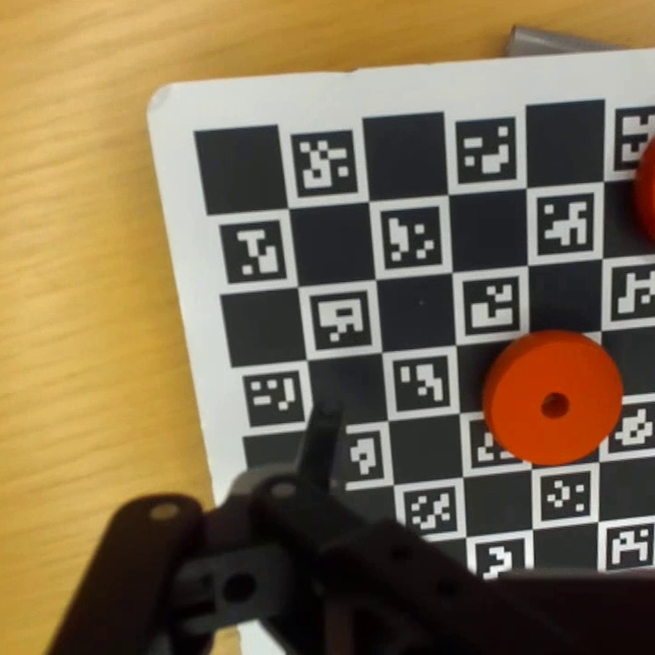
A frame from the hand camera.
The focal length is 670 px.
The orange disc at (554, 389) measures four centimetres across.
